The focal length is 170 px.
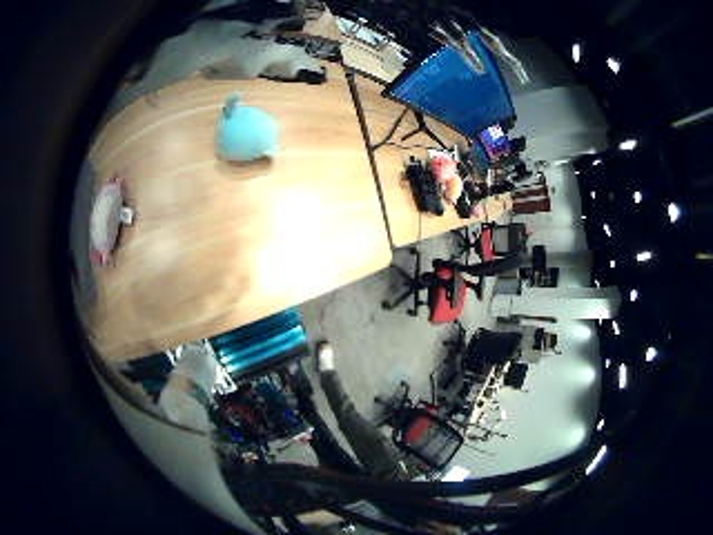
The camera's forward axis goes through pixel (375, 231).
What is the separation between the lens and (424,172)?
0.617 meters

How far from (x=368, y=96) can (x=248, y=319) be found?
82.6 cm

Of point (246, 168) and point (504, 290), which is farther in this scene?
point (504, 290)

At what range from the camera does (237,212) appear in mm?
258

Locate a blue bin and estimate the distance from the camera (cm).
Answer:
[257, 346], 31.0 cm

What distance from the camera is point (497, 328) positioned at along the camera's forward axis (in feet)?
12.126

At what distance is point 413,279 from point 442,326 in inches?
43.53

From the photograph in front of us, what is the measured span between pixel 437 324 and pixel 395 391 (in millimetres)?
1110

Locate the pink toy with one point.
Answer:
(110, 217)

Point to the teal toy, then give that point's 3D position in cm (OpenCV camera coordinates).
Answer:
(246, 130), at (-21.1, -19.2, 19.8)

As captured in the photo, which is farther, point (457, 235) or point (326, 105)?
point (457, 235)

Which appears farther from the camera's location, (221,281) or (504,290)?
(504,290)

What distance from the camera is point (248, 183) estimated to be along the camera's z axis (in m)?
0.270

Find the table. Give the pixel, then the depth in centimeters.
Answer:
(246,224), 26.8 centimeters

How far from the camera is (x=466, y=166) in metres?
1.040

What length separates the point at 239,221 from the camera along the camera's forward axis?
26.1 cm

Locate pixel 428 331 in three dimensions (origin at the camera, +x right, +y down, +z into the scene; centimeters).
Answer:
(66.8, 101.9, 181.1)

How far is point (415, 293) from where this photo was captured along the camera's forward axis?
1380 millimetres

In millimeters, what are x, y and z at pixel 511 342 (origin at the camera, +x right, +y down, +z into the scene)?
(1660, 1157, 1436)

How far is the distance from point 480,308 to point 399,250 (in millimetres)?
2604

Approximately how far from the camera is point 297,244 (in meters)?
0.329
